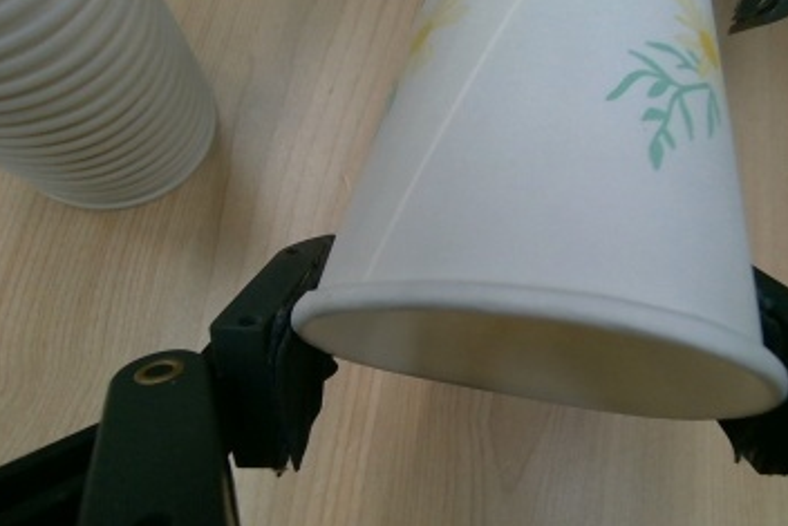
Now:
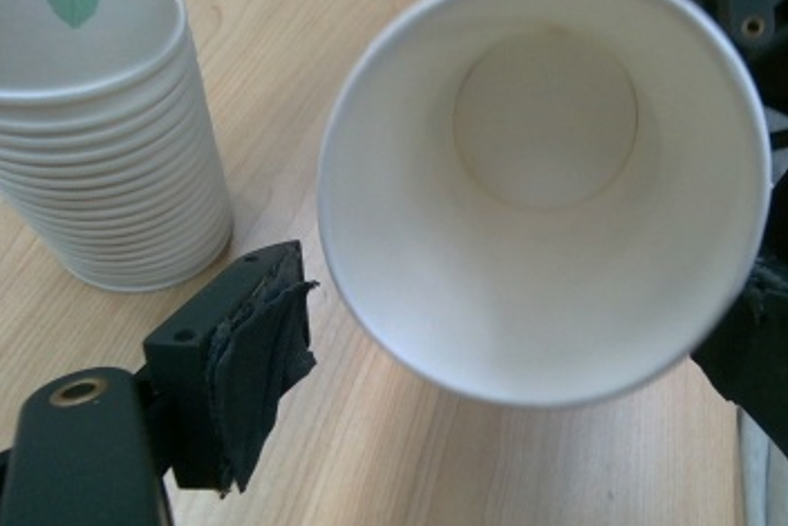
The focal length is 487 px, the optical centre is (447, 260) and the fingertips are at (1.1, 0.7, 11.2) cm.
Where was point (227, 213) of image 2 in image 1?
[207, 95]
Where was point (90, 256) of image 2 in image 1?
[66, 178]
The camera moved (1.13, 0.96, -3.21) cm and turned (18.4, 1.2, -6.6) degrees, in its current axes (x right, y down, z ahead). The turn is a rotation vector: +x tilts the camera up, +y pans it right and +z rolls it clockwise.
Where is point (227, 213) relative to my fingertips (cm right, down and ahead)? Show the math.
Match in image 1: (207, 95)
Lens distortion: small
Corrected for the turn = (207, 95) rotated by (-18.4, -1.2, 6.6) degrees = (220, 231)
Disparity in y = 231 - 213 = 18 px
Pixels from centre = 231 - 260 = -29 px
Depth = (focal length * move down - pixels from centre * move ahead) / disparity = (487 * 0.96 - (-29) * (-3.21)) / 18 = (467.52 - 93.09) / 18 = 374.43 / 18 = 20.8 cm
Right of the camera = (x - centre x) * depth / focal length = (227 - 447) * 20.8 / 487 = -9.4 cm
Down from the camera = (y - centre y) * depth / focal length = (213 - 260) * 20.8 / 487 = -2.0 cm
Offset = (right, down, depth) - fingertips = (-9.4, -2.0, 20.8) - (1.1, 0.7, 11.2) = (-10.5, -2.7, 9.6) cm
Between the fingers? no
